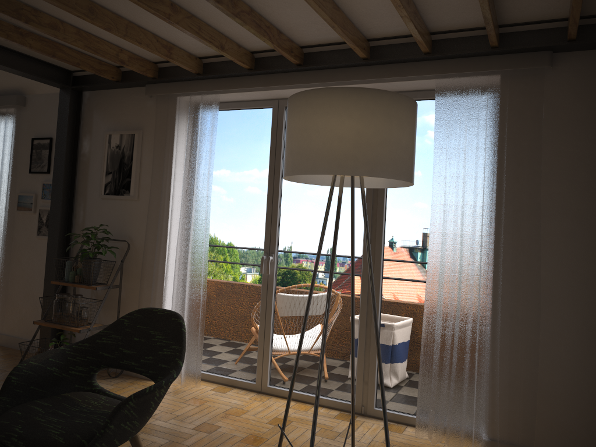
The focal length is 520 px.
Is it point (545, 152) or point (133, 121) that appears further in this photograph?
point (133, 121)

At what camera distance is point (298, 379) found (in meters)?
3.78

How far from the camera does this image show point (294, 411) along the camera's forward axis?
3.55 metres

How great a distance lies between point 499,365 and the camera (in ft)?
9.60

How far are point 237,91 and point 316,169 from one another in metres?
2.46

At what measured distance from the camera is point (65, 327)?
3.83 m

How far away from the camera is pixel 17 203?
4850 mm

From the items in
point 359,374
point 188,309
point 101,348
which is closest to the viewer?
point 101,348

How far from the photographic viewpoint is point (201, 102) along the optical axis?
13.1 ft

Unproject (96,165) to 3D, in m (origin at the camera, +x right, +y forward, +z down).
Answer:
(-1.75, 4.48, -0.32)

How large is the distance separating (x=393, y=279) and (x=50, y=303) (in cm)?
271

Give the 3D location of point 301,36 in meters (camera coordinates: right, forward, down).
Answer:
(0.02, 3.33, -1.07)

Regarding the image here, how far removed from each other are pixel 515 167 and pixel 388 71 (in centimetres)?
99

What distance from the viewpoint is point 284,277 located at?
153 inches

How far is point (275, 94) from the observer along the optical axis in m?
3.89

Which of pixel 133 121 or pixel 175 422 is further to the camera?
pixel 133 121

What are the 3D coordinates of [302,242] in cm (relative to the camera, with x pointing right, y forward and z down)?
(3, 385, 30)

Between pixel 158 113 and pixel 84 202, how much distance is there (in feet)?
3.58

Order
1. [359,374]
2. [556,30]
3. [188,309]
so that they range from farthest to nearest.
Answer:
[188,309] > [359,374] > [556,30]

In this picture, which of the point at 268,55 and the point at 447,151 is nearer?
the point at 447,151

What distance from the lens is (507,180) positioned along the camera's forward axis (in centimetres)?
301

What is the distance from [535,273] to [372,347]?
3.95 ft

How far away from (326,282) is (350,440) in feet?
3.49
